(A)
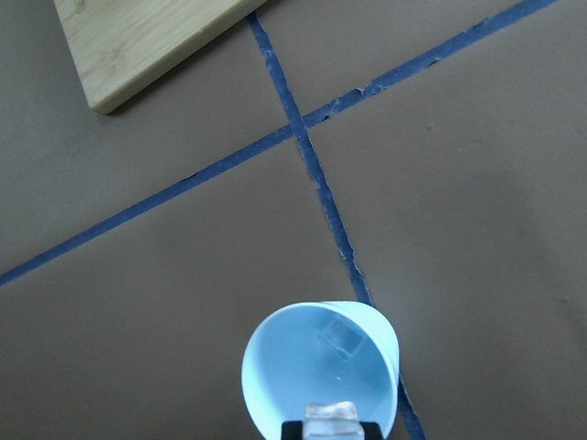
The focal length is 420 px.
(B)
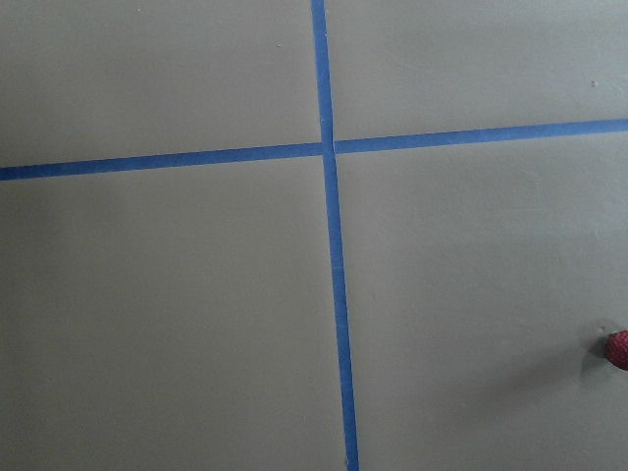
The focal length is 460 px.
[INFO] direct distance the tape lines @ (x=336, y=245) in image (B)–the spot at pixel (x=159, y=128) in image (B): 6.3 in
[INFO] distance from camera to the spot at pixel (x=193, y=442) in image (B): 14.2 in
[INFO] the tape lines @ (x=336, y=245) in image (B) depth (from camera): 13.8 in
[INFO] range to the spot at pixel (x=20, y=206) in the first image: 15.6 in
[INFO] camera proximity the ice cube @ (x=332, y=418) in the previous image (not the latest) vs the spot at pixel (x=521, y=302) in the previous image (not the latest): the ice cube @ (x=332, y=418) in the previous image (not the latest)
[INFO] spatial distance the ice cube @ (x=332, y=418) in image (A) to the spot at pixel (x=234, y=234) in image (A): 7.3 in
